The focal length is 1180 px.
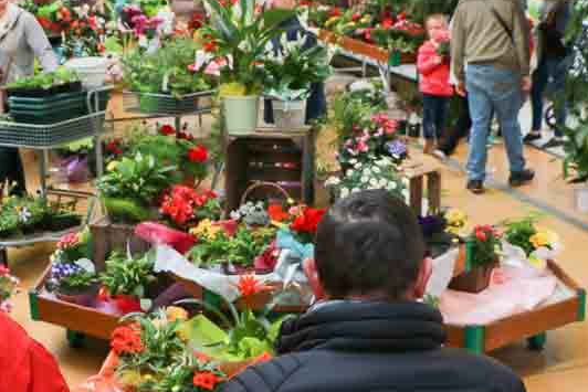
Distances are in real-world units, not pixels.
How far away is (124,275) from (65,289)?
15.4 inches

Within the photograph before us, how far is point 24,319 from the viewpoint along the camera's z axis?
19.1ft

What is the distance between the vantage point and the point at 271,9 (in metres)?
5.86

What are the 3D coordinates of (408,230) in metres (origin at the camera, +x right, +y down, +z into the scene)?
(0.18, 0.05, 1.90)

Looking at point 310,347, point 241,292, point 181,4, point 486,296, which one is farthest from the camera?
point 181,4

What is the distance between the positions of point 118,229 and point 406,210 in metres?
3.60

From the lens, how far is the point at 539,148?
9.51 metres

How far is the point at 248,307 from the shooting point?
466 cm

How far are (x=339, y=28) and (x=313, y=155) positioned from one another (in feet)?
19.9

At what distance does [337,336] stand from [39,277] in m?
4.58

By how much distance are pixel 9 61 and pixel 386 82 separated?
10.1 ft

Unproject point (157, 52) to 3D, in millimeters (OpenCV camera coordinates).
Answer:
(-885, -932, 7580)

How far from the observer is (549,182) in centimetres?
845

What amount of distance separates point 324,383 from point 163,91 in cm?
537

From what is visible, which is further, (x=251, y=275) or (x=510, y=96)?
(x=510, y=96)

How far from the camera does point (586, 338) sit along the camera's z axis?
5.46 metres

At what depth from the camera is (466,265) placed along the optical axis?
5.18m

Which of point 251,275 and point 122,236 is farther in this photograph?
point 122,236

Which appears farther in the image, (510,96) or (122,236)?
(510,96)

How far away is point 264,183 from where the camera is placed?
5.25 metres

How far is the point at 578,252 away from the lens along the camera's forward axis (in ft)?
22.3

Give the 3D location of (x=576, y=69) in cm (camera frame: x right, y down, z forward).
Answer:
(195, -88, 812)

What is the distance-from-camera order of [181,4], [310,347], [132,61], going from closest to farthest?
[310,347], [132,61], [181,4]
